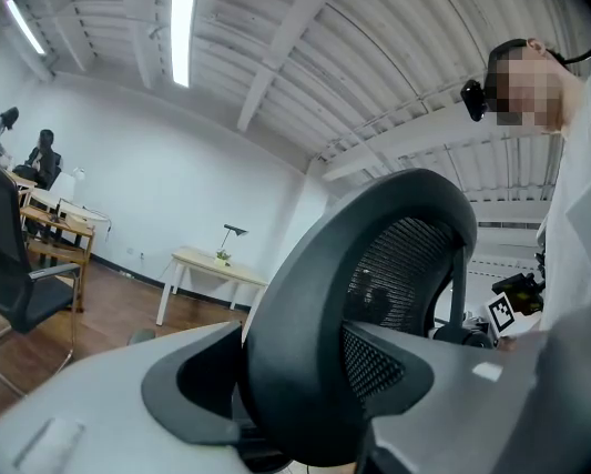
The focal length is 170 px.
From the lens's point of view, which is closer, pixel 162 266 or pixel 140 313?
pixel 140 313

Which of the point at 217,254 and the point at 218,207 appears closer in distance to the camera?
the point at 217,254

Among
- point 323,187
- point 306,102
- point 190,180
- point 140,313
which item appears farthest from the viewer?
point 323,187

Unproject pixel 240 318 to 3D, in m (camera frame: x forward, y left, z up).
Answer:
(2.167, 0.793, -1.168)

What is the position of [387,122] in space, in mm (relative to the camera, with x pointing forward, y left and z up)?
(1670, -1114, 1380)

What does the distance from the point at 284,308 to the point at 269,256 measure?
2.689 metres

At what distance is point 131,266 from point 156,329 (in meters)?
1.242

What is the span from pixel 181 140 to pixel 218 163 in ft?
2.199

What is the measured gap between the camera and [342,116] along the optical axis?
1848mm

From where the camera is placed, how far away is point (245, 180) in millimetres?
2454

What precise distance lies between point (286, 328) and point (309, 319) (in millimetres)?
14

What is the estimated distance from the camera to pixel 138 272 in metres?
1.743

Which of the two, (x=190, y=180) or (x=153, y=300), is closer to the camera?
(x=153, y=300)

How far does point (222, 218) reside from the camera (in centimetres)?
232.4

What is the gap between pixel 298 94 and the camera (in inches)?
67.91

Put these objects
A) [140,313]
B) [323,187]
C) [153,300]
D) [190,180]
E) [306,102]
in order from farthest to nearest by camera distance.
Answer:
[323,187] > [190,180] > [306,102] > [153,300] > [140,313]

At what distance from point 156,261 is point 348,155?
3151 mm

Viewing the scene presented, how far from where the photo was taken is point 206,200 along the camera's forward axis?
219.5 centimetres

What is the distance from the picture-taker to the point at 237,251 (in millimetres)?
2462

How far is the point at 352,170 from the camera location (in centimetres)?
233.8

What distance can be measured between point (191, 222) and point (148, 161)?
3.601 feet

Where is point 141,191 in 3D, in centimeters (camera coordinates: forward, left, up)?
(173.0, 208.6, 65.1)

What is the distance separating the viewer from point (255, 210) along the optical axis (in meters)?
2.568
